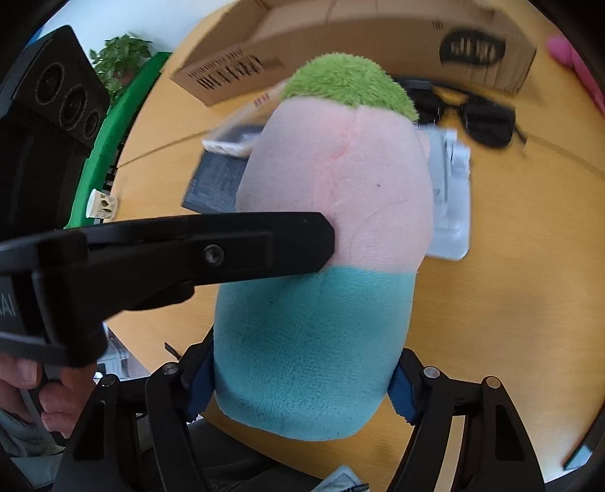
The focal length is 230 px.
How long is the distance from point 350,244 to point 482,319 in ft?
0.486

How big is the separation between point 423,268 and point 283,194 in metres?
0.136

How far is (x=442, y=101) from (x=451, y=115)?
0.017 meters

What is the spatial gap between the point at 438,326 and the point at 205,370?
16.0 centimetres

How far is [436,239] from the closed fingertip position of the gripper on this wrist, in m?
0.118

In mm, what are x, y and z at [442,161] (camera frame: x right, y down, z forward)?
(116, -75, 150)

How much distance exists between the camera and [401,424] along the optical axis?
14.6 centimetres

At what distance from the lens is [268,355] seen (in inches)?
2.97

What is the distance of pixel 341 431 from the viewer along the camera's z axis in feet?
0.245

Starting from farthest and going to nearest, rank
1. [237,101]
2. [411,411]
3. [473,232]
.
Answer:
[237,101]
[473,232]
[411,411]

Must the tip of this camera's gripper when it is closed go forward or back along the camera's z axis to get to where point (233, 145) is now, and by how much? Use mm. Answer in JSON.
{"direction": "forward", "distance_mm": 36}

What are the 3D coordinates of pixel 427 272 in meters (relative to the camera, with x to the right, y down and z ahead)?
(0.098, 0.013, 0.159)

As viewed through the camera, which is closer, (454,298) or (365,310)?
(365,310)

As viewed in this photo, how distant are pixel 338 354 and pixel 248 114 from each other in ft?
0.798

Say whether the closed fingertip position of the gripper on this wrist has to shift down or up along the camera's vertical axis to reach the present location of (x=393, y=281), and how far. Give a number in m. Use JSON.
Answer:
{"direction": "up", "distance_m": 0.027}

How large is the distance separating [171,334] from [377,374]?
29.4 cm

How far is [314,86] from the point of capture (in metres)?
0.071

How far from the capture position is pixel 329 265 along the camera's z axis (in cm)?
7.3

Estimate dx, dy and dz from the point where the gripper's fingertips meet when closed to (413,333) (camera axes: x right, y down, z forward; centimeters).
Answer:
(8.8, 2.4, 2.8)

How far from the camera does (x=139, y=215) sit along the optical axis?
1.161ft

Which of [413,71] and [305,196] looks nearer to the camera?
[305,196]

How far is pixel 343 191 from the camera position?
0.231 ft

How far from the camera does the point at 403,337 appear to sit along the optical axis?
0.081 meters

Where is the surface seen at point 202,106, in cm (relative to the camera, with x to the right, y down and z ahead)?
(-16.5, -25.4, 31.6)

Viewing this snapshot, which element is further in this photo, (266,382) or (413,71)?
(413,71)

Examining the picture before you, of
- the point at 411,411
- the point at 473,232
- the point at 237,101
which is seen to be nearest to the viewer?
the point at 411,411

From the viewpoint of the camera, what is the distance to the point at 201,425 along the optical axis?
23.1 centimetres
